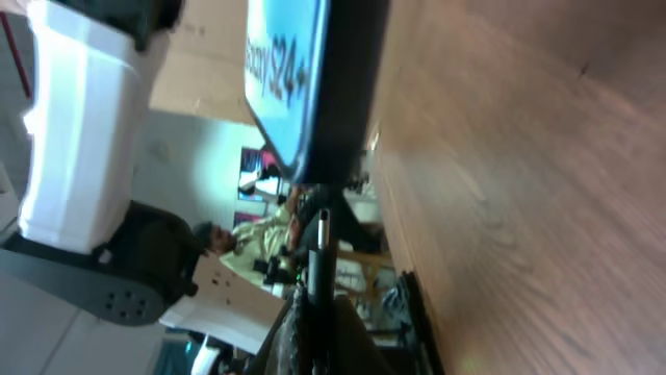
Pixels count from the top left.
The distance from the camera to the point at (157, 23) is 19.2 cm.
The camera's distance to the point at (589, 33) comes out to 29.1 cm.
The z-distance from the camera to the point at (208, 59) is 76.6 cm.
